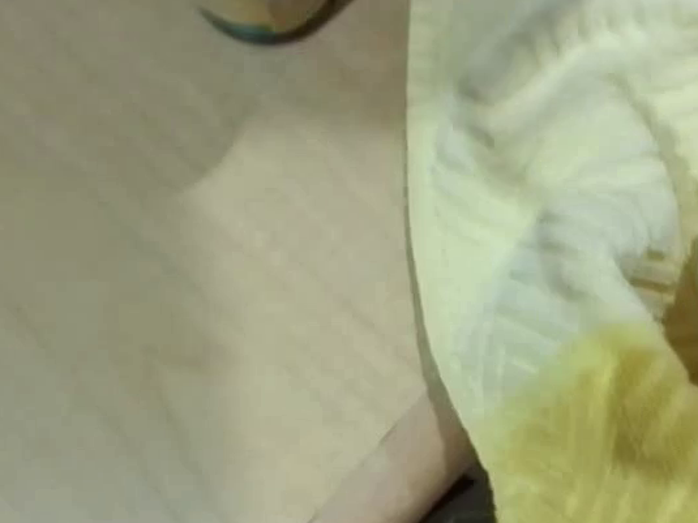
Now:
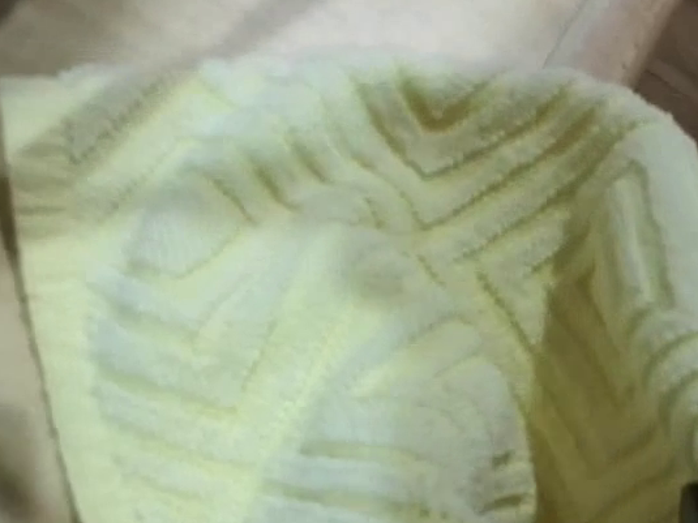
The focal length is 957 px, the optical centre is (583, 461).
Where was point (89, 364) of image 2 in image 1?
[431, 178]
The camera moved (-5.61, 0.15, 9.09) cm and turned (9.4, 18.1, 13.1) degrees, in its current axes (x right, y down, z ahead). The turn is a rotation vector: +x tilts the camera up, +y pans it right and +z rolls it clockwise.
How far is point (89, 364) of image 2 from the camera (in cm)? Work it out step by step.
Same point in image 1: (431, 178)
Lens distortion: small
Corrected for the turn = (431, 178) rotated by (-9.4, -18.1, -13.1) degrees = (56, 401)
Shift in y = 401 - 364 = 37 px
Pixels from centre = 401 - 461 = -60 px
Depth = (focal length * move down - pixels from centre * move ahead) / shift = (957 * 0.15 - (-60) * 9.09) / 37 = (143.55 - (-545.4)) / 37 = 688.95 / 37 = 18.6 cm
